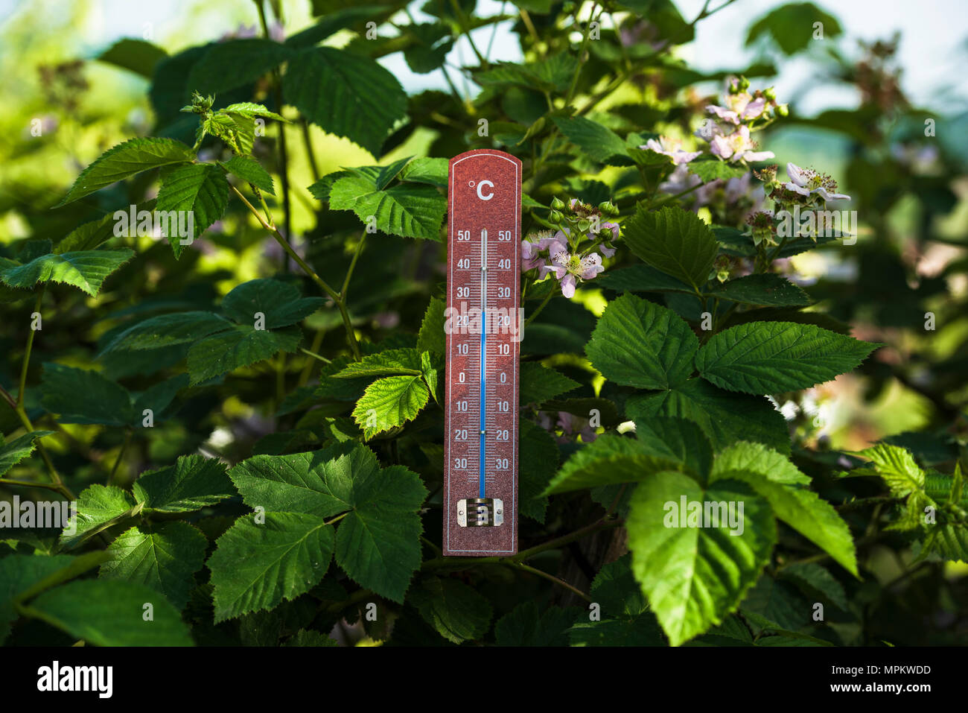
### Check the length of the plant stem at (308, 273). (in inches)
4.2 inches.

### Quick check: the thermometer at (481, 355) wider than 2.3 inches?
Nope.

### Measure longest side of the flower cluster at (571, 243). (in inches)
2.2 inches.

